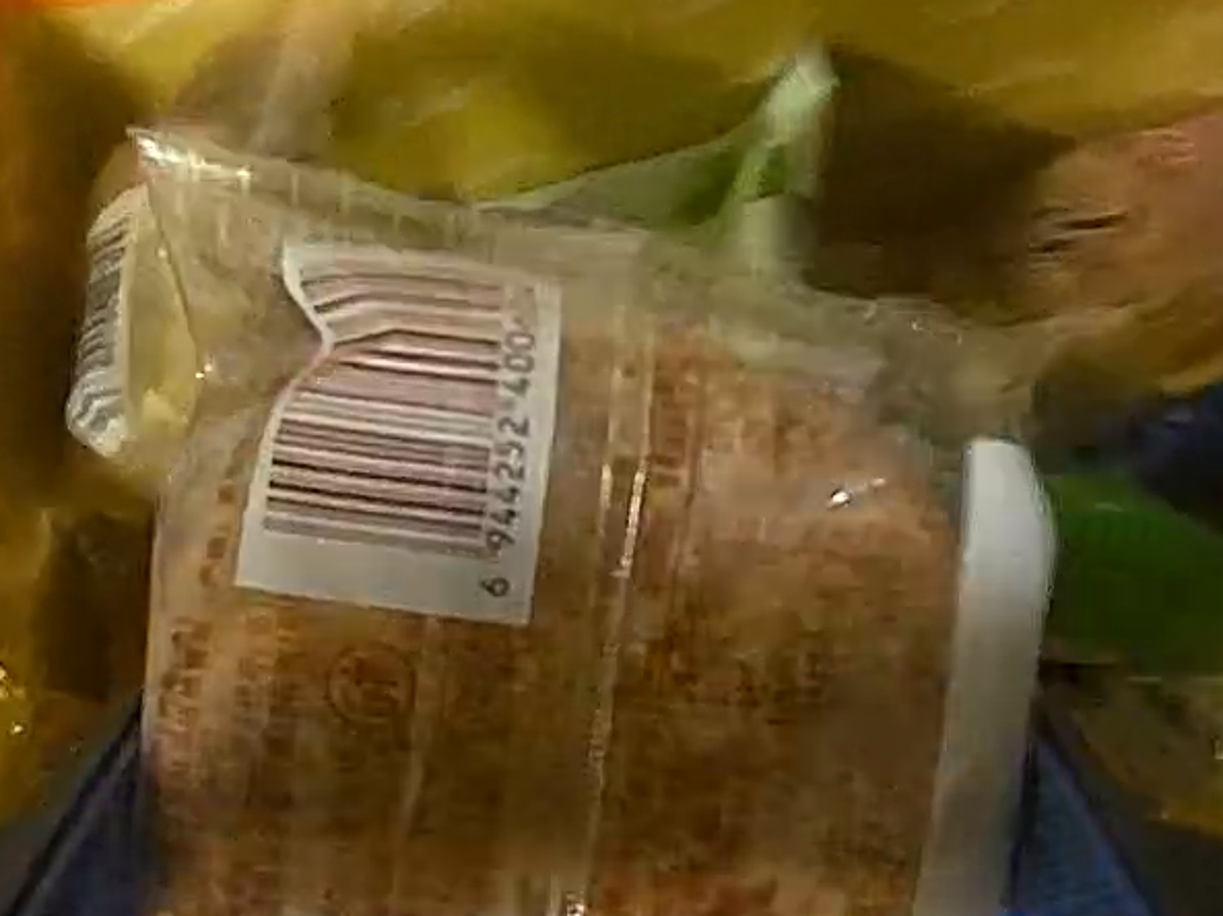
[request] Can I get the width of the barcode at column 399, row 465? No need to be exact.
[reply] 2 centimetres
[request] Tell me the distance between the orange box at column 559, row 27 and the barcode at column 399, row 465. No need to be exact.
[reply] 14 centimetres
[request] How far off is the orange box at column 559, row 27 from whoever took this picture? No need to be exact.
[reply] 22 centimetres
[request] Can you tell how far the barcode at column 399, row 465 is from the camera? No need to be exact.
[reply] 10 centimetres
